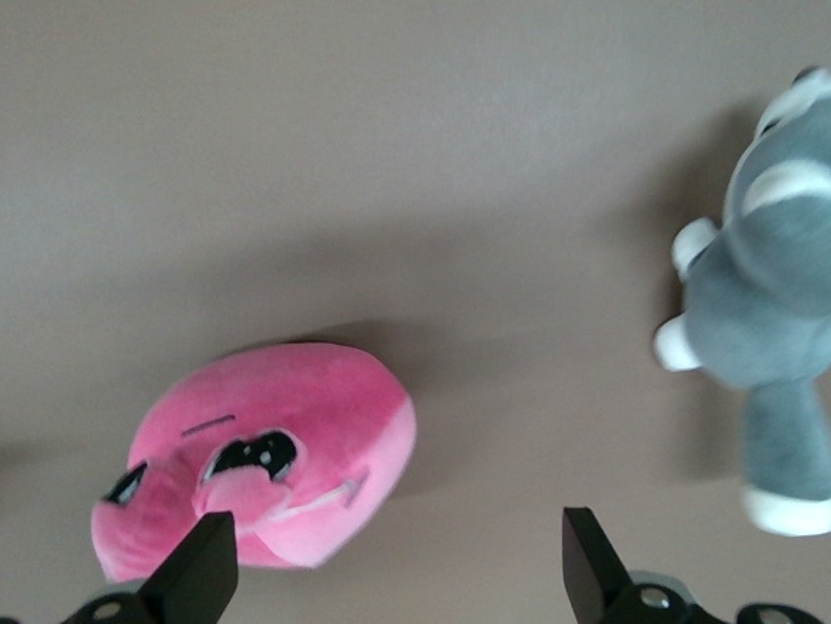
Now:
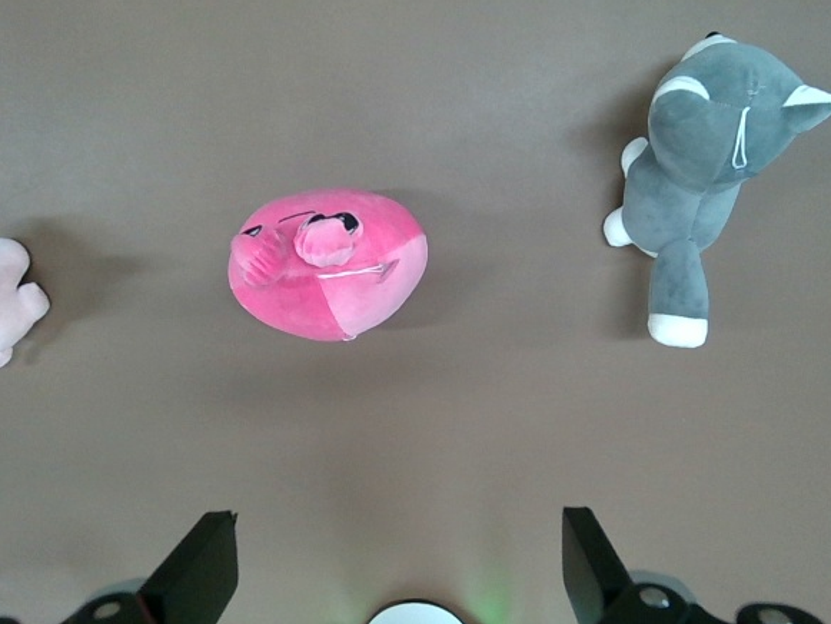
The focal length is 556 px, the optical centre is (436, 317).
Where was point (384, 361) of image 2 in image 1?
[373, 540]
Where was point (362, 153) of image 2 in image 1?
[309, 278]
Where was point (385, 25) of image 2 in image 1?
[319, 99]
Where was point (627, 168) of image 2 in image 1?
[685, 265]
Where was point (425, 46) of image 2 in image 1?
[380, 123]
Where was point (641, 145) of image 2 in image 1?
[705, 234]
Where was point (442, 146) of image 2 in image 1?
[420, 257]
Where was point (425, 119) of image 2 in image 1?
[392, 223]
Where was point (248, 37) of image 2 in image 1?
[128, 137]
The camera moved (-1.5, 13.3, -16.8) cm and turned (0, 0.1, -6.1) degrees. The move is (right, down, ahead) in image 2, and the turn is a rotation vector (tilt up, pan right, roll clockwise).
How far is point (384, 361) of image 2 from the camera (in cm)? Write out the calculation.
In image 1: (373, 540)
Lens distortion: small
Without the rotation = (373, 540) rotated by (0, -0.1, 6.1) degrees = (349, 532)
Shift in y = 532 − 361 = 171 px
Pixels from centre = 532 − 317 = 215 px
Depth = (focal length × move down − pixels from centre × move ahead) / shift = (556 × 13.3 − 215 × (-16.8)) / 171 = (7394.8 − (-3612)) / 171 = 11006.8 / 171 = 64.4 cm
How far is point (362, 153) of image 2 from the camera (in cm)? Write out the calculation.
In image 1: (309, 278)
Lens distortion: small
Without the rotation = (309, 278) rotated by (0, -0.1, 6.1) degrees = (313, 265)
Shift in y = 265 − 153 = 112 px
Pixels from centre = 265 − 317 = -52 px
Depth = (focal length × move down − pixels from centre × move ahead) / shift = (556 × 13.3 − (-52) × (-16.8)) / 112 = (7394.8 − 873.6) / 112 = 6521.2 / 112 = 58.2 cm
